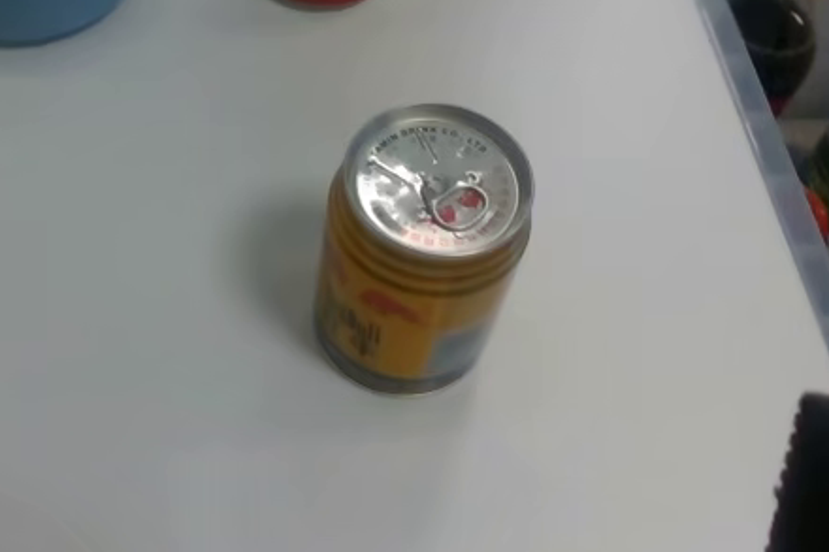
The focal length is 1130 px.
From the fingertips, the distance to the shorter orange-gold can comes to 22cm.
